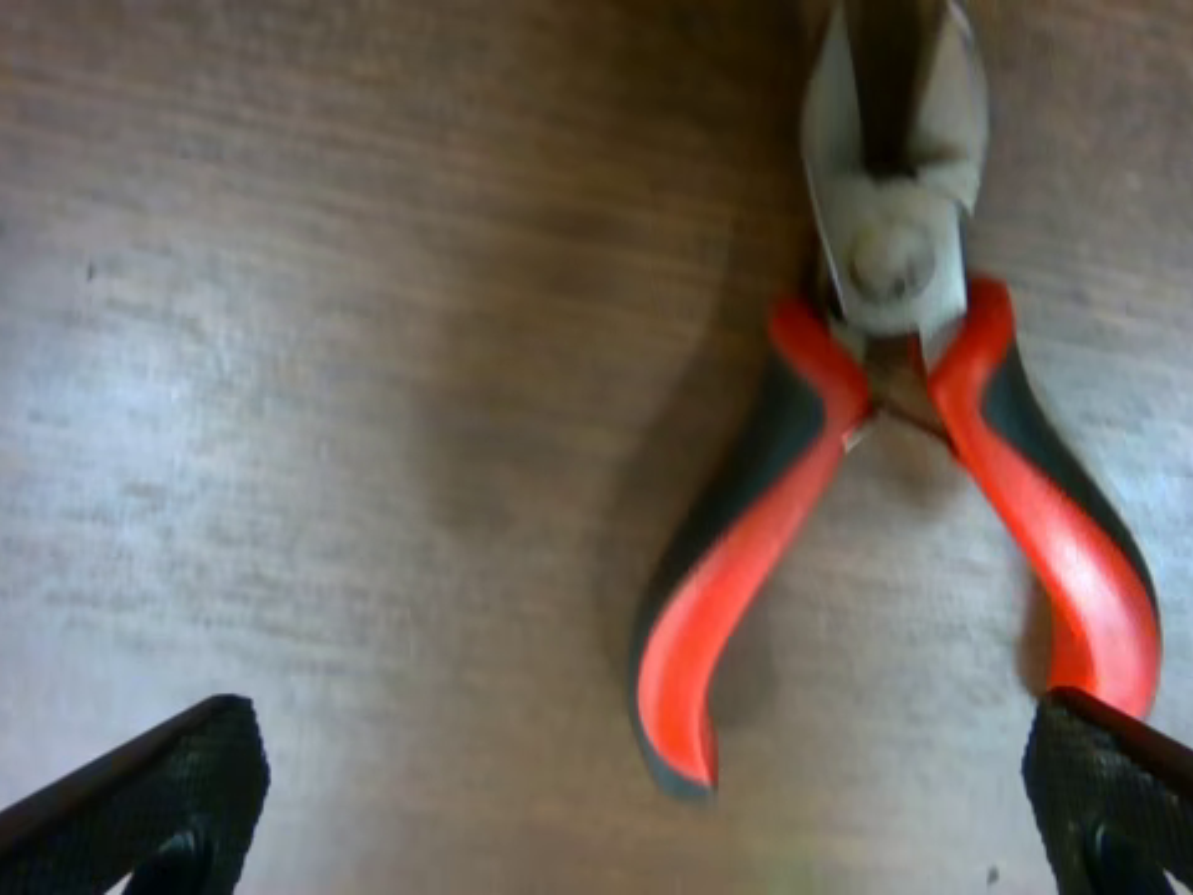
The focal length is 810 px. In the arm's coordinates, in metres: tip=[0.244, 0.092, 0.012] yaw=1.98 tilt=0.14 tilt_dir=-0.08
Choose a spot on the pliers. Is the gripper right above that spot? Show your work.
Pliers: pixel (893, 100)
Going straight down, the gripper lands at: (652, 655)
Offset right in the picture ≈ 0.021 m
Offset up in the picture ≈ 0.066 m
Picture right, in the arm's axes = (cos(yaw), sin(yaw)) = (cos(1.98), sin(1.98)) = (-0.398, 0.917)
Picture up, in the arm's axes = (-sin(yaw), cos(yaw)) = (-0.917, -0.398)
Move = offset right × picture right + offset up × picture up = 0.021 × (-0.398, 0.917) + 0.066 × (-0.917, -0.398) = (-0.069, -0.007) m
Target = tip + move = (0.244, 0.092) + (-0.069, -0.007) = (0.175, 0.085) m
Distance to move = √((-0.069)² + (-0.007)²) = 0.069 m
Lined up (within 0.02 m)? 0.069 ≥ 0.02, so no
